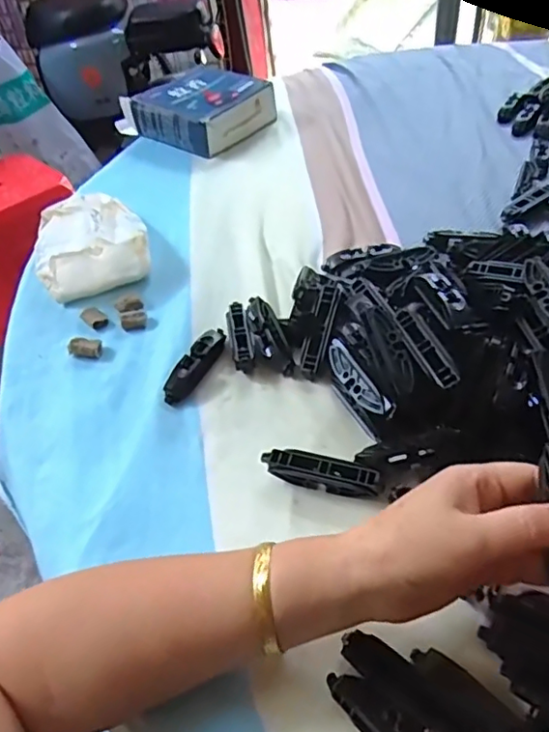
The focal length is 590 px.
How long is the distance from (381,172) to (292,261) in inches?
8.08

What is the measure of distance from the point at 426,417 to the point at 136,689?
0.239 metres

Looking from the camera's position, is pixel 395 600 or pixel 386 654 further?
pixel 386 654

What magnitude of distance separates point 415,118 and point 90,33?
1.855 m

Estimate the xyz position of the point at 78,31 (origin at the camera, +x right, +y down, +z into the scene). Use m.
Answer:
(-0.733, -1.255, 2.201)

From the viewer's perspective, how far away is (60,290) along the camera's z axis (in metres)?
0.564

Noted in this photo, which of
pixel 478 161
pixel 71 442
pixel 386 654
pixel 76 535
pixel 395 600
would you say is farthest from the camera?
pixel 478 161

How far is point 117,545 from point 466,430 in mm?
243

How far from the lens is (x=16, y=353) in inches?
21.14

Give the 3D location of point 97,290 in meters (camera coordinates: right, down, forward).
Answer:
(-0.172, -0.074, 0.570)

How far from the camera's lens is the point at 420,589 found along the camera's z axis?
0.905 feet

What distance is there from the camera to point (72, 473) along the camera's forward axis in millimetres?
426

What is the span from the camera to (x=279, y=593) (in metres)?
0.284

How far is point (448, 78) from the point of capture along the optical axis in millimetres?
883

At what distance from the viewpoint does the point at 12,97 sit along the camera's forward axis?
6.754 feet

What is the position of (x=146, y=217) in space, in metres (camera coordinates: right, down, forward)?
(-0.146, -0.169, 0.669)

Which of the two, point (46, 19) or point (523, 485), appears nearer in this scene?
point (523, 485)

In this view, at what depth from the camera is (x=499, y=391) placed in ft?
1.272

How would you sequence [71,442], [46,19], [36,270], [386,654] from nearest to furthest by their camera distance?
[386,654]
[71,442]
[36,270]
[46,19]

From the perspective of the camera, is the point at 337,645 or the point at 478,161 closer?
the point at 337,645

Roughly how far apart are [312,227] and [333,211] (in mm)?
37

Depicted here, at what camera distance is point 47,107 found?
2.119 meters

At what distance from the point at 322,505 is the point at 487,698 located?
14.4 centimetres
